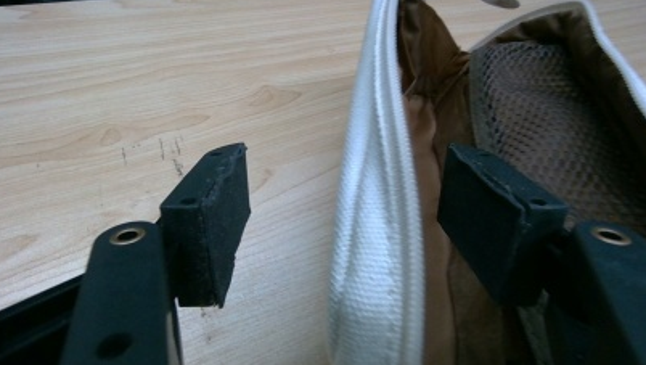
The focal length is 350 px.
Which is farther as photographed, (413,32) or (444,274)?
(413,32)

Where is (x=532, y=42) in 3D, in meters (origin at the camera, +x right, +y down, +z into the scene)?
(0.110, -0.073, 0.181)

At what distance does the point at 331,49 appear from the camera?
0.295 metres

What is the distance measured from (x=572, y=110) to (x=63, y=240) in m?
0.237

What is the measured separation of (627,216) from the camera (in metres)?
0.114

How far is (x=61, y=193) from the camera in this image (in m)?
0.177

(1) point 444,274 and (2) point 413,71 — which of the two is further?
(2) point 413,71

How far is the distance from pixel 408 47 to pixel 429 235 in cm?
11.0

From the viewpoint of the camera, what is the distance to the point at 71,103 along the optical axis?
0.219 metres

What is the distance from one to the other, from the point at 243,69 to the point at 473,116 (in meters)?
0.169

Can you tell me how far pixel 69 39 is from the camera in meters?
0.263

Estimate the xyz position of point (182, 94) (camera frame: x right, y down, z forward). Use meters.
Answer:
(-0.096, -0.061, 0.237)

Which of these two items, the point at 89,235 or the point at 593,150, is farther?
the point at 89,235

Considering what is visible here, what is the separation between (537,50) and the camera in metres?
0.177

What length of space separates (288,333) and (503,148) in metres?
0.123

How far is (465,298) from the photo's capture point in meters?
0.158

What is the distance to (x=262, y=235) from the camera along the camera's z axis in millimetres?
175
